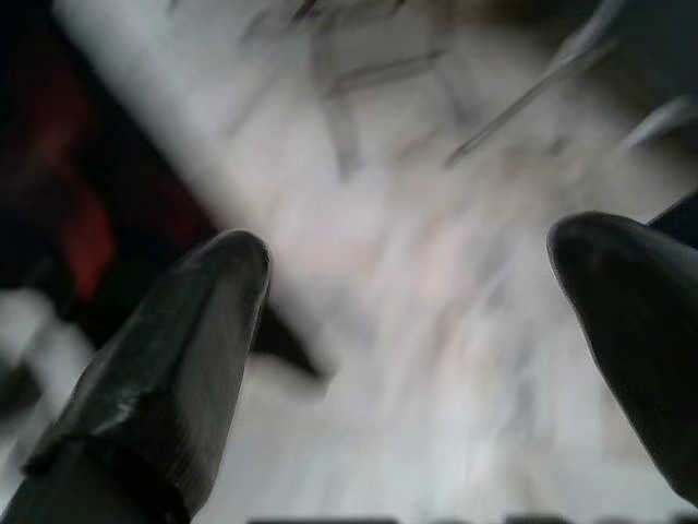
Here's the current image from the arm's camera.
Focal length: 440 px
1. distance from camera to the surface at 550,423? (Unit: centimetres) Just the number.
89.5
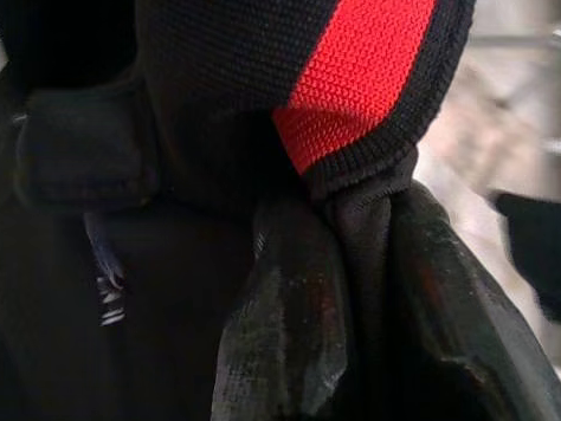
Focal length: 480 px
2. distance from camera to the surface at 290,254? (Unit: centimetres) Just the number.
6.5
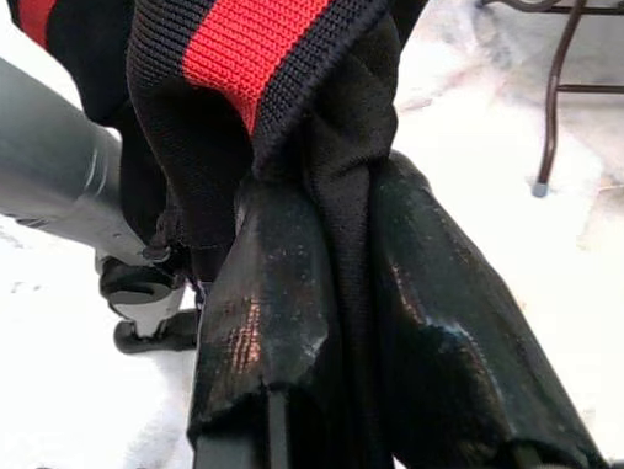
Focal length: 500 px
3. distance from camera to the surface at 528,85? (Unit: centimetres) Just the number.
113.3
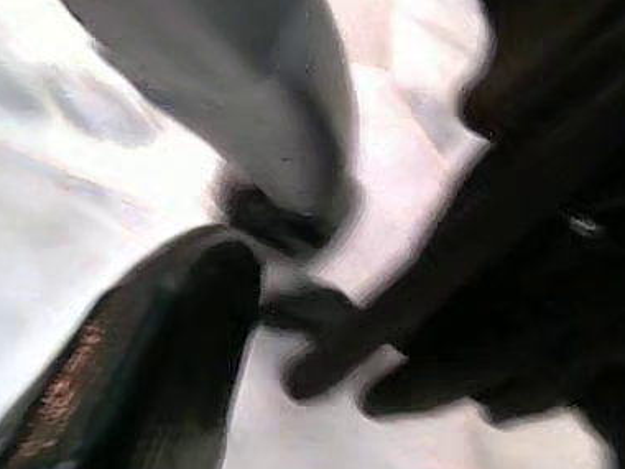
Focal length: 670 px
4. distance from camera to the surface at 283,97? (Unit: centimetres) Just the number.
25.1
